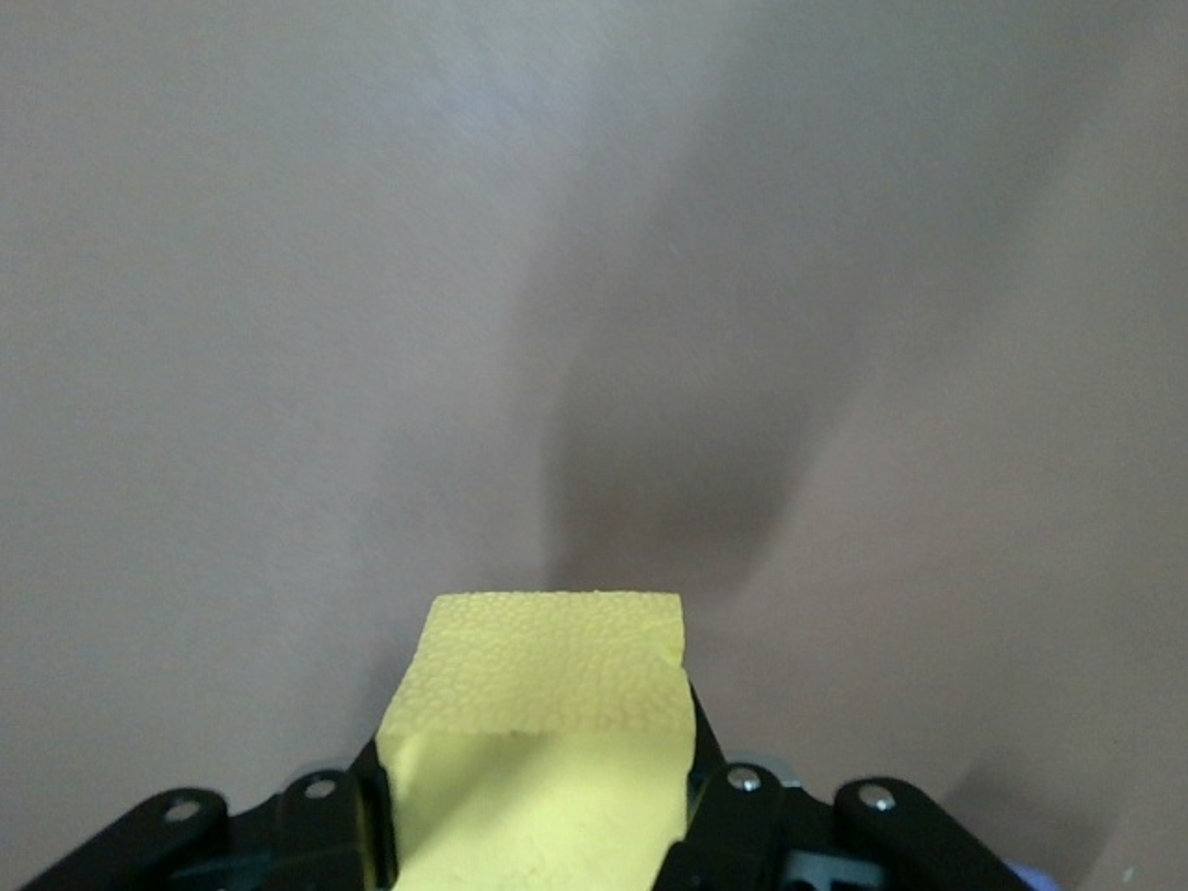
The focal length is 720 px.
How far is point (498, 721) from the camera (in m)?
0.120
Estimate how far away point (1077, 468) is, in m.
0.245
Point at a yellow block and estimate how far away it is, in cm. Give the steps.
Pixel: (533, 737)
Edges: (377, 741), (693, 741)
Apparent size = 693 - 377 = 316 px
Actual size ~ 5.3 cm
Depth = focal length * actual size / apparent size = 720 * 5.3 / 316 = 12.1 cm
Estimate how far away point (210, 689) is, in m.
0.242
